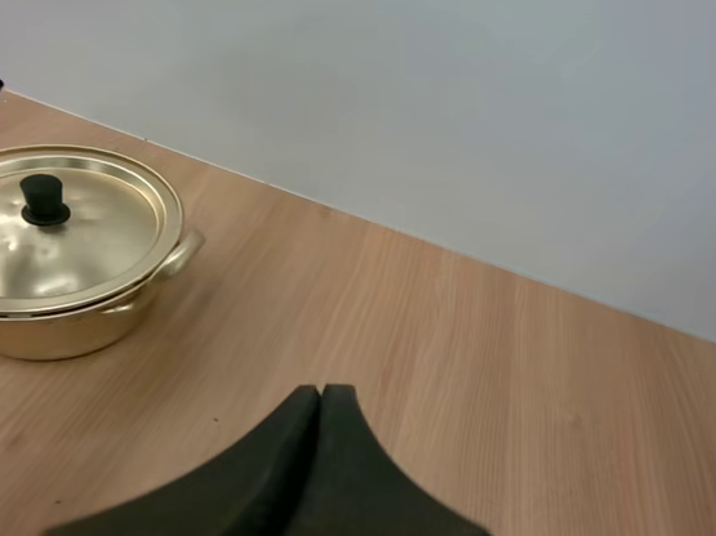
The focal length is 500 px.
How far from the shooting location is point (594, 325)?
1.605 ft

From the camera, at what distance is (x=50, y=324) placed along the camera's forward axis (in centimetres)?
31.1

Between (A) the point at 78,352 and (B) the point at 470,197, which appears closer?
(A) the point at 78,352

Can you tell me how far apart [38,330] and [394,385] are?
0.794ft

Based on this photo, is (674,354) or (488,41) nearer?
(488,41)

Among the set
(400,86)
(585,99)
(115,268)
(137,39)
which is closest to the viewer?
(115,268)

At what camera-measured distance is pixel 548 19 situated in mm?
372

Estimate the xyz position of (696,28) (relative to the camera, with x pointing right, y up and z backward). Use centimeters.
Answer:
(24.5, 17.4, -34.9)

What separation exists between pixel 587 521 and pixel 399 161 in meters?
0.337

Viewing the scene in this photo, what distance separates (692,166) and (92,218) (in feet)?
1.545

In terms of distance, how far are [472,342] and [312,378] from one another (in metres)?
0.149

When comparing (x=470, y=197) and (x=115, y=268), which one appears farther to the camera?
(x=470, y=197)

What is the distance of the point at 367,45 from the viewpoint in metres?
0.423

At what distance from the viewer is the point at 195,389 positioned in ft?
1.151

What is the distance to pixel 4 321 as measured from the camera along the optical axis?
0.290 metres

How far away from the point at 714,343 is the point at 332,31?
19.52 inches

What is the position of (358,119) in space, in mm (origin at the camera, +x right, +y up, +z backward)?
(0, 139, -466)

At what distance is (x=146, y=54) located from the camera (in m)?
0.485

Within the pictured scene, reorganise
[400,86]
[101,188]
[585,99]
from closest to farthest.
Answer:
1. [101,188]
2. [585,99]
3. [400,86]

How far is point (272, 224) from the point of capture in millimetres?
494

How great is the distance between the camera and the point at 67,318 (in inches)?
11.91

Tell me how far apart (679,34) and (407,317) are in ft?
0.994

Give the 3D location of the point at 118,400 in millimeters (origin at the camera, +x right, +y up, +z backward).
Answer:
(-158, -87, -334)
